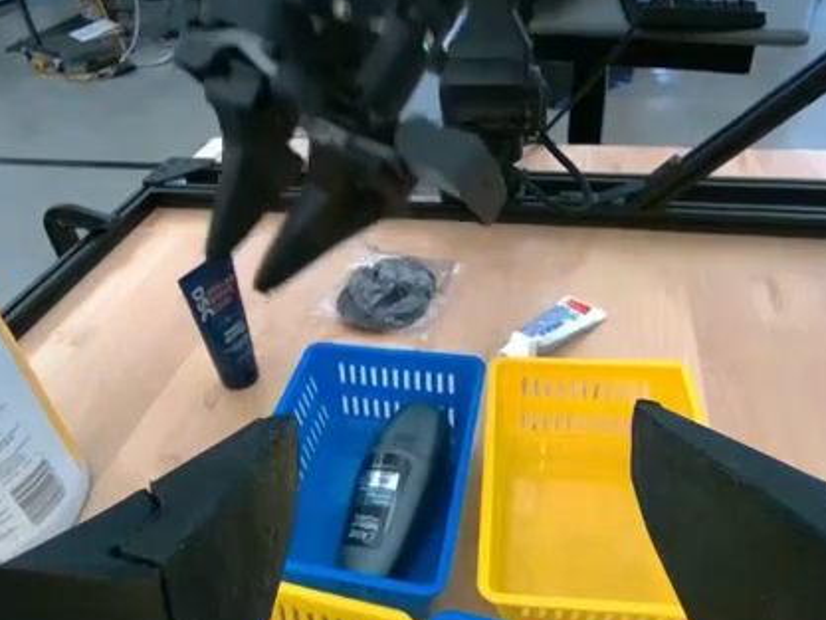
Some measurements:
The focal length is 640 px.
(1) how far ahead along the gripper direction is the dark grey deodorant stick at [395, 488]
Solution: Around 19.1 centimetres.
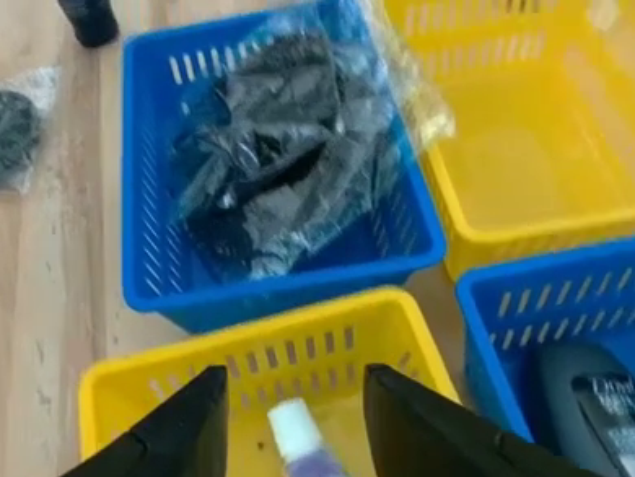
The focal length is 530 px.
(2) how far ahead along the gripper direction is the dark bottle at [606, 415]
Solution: Around 4.7 centimetres.
